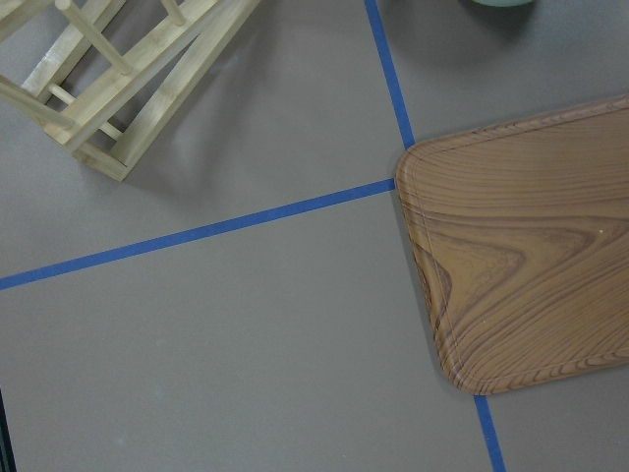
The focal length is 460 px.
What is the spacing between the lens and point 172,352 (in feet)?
1.292

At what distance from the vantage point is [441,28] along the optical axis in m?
0.409

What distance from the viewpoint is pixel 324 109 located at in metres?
0.407

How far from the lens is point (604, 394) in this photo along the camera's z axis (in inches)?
14.77

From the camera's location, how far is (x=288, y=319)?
39.2 centimetres

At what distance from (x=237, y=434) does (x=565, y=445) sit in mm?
271

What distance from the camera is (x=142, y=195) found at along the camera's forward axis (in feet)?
1.334

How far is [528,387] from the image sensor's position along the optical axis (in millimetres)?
378

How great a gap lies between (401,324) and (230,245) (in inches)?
6.37

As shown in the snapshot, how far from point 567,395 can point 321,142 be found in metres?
0.297

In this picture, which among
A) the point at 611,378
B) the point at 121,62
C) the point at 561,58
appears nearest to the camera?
the point at 121,62

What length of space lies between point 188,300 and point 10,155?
0.698 feet

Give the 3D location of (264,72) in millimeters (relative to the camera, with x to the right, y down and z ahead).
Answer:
(-45, -150, 412)

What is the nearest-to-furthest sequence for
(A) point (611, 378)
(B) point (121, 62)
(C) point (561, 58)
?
1. (B) point (121, 62)
2. (A) point (611, 378)
3. (C) point (561, 58)

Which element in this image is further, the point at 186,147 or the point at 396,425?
the point at 186,147

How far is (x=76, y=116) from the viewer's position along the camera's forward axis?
0.315 metres

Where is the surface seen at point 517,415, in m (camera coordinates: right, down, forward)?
(0.167, 0.146, 0.377)

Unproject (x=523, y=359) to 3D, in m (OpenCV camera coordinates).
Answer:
(0.169, 0.098, 0.370)

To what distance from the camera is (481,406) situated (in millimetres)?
379

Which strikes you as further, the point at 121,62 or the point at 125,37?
the point at 125,37

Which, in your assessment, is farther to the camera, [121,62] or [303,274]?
[303,274]

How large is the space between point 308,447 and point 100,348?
7.77 inches

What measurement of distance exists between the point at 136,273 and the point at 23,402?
14.8 centimetres
